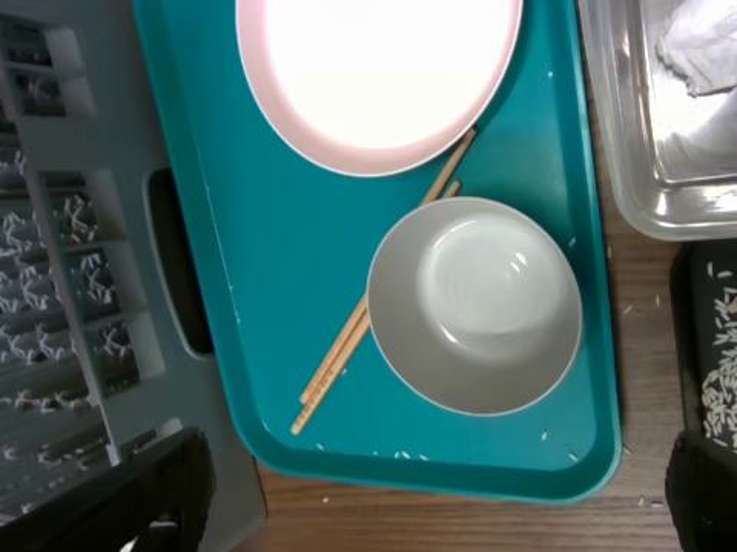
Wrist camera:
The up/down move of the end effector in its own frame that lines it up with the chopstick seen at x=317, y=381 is 6.3 inches down.
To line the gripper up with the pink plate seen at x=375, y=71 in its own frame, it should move 1.6 inches to the left and 2.3 inches up.
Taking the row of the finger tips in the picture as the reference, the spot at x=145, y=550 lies below it.
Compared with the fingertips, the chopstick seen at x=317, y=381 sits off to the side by 3.7 inches to the left.
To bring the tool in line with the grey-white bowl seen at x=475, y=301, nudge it right.
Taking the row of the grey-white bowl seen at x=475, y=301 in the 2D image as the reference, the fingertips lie below it.
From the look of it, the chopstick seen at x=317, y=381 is 14.8 inches from the camera.
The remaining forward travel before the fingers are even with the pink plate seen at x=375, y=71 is 10.2 inches.
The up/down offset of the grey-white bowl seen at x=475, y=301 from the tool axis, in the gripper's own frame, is 2.8 inches down.
